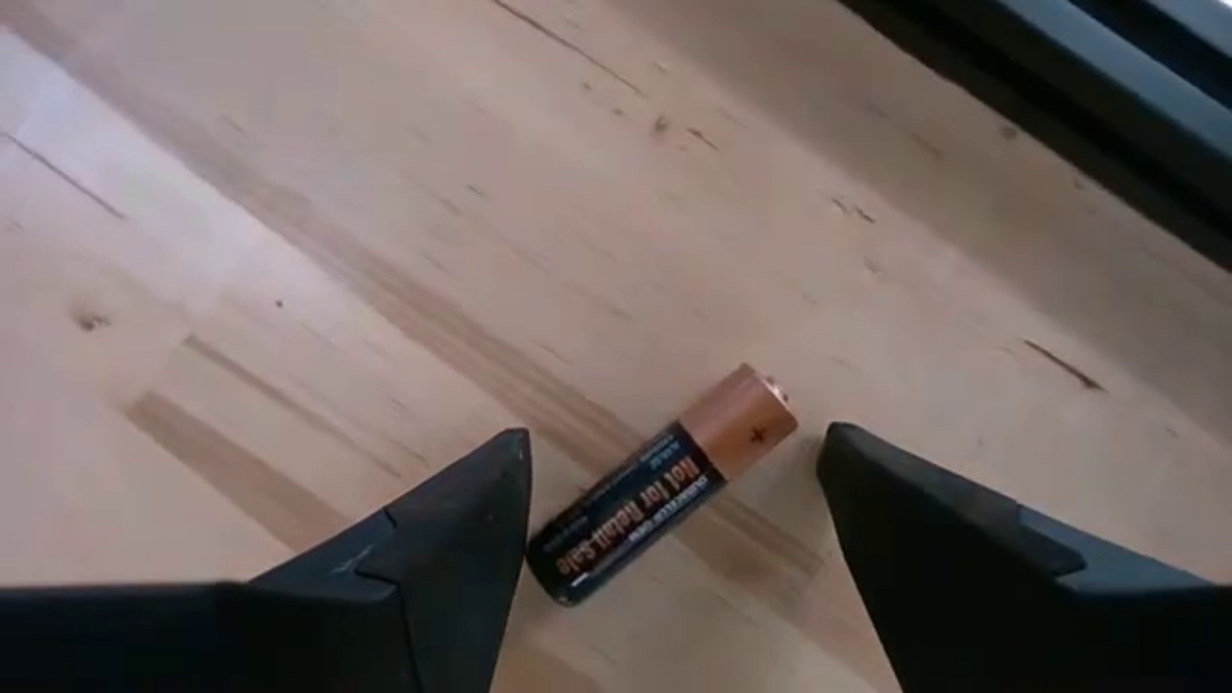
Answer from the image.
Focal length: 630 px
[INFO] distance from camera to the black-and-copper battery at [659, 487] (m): 0.104
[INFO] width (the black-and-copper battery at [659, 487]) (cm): 1.4
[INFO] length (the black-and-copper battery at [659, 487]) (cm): 5.2
